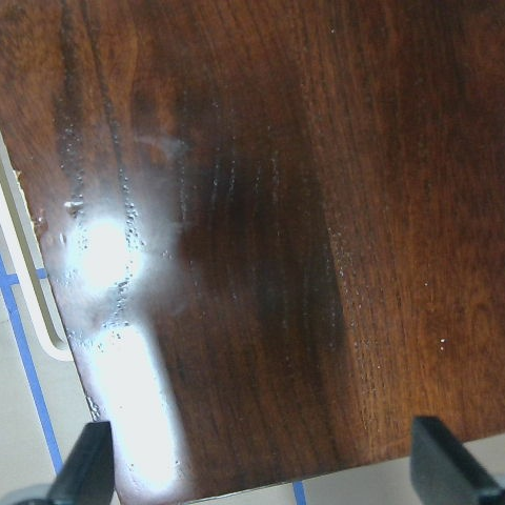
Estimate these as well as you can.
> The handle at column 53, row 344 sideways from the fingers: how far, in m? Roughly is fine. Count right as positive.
-0.12
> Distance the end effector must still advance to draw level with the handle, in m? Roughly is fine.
0.15
